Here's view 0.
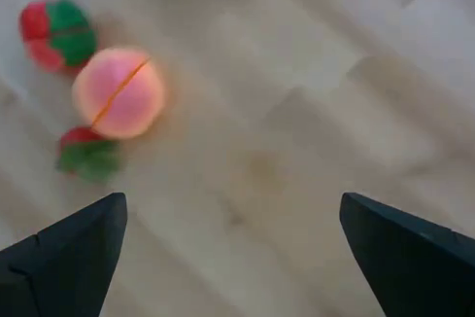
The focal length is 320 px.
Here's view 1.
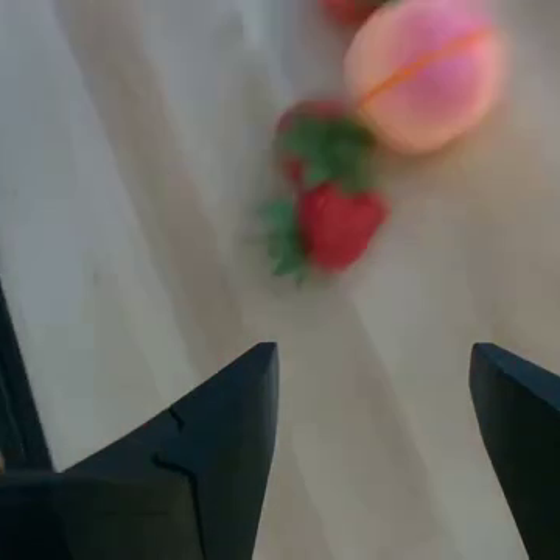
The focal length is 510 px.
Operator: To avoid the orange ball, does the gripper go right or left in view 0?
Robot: Right
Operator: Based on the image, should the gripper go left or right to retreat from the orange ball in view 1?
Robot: Left
